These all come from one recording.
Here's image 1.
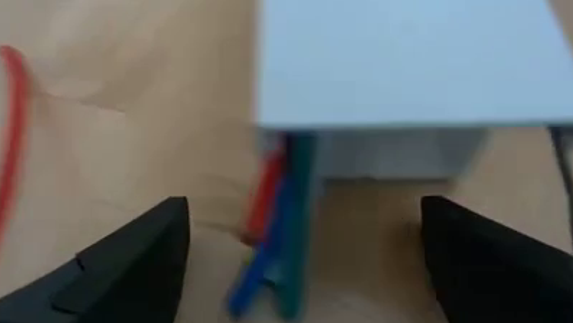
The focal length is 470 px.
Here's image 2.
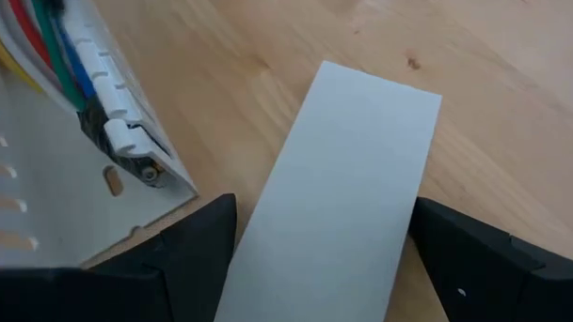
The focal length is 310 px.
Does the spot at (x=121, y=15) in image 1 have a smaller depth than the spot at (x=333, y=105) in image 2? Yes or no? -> No.
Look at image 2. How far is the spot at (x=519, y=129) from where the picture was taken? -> 4.2 in.
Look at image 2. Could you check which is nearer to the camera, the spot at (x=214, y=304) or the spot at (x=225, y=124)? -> The spot at (x=214, y=304).
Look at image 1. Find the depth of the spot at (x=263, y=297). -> 4.2 in.
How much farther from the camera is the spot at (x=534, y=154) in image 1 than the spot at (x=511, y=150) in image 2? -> 0.8 in.
